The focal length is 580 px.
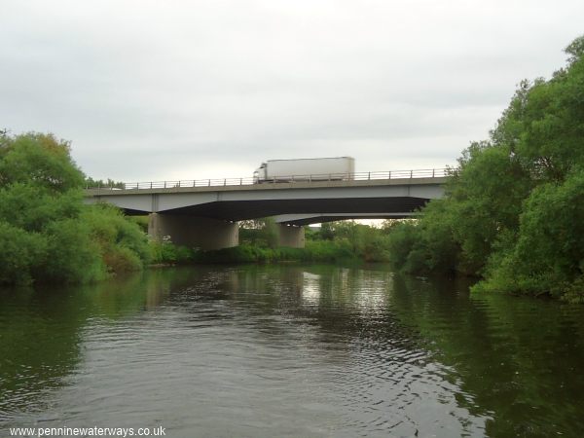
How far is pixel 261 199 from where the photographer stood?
6431 centimetres

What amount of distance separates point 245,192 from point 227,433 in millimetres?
55776

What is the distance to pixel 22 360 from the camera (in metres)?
14.2

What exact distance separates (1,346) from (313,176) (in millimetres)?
52703

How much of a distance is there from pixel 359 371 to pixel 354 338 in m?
4.67

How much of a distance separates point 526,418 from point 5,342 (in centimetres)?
1385

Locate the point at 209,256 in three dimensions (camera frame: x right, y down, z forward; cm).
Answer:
(-1111, 506, 7806)

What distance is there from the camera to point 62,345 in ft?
53.4

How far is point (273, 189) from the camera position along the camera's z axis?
63.1 m

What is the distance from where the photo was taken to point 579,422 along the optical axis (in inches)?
396

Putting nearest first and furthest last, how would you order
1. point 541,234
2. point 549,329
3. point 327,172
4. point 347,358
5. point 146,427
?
1. point 146,427
2. point 347,358
3. point 549,329
4. point 541,234
5. point 327,172

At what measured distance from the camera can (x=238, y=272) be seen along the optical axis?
58719mm

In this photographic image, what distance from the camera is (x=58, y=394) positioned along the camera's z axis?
446 inches

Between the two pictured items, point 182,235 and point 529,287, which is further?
point 182,235

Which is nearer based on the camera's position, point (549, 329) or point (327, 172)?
point (549, 329)

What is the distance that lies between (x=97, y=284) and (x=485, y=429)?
3212cm

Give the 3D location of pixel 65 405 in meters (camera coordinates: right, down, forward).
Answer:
(-4.18, 3.44, 10.67)

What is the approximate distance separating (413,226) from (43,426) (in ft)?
176

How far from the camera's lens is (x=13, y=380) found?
12273 millimetres

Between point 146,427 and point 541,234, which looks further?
point 541,234

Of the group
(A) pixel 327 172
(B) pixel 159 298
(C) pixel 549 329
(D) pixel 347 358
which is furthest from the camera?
(A) pixel 327 172

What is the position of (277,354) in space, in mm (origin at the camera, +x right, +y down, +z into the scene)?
(-379, 3645, 15516)

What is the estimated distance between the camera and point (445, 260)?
52.0 metres
